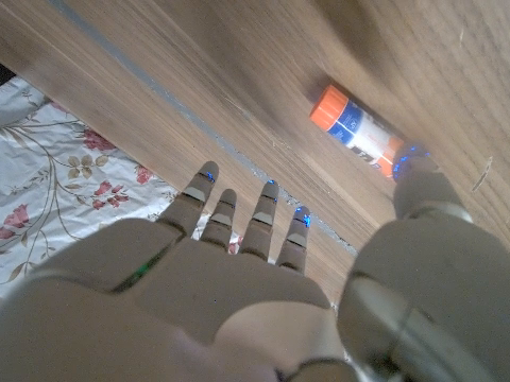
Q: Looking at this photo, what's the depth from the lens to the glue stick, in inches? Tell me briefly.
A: Close to 6.6 inches.
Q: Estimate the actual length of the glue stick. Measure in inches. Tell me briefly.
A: Probably 2.6 inches.
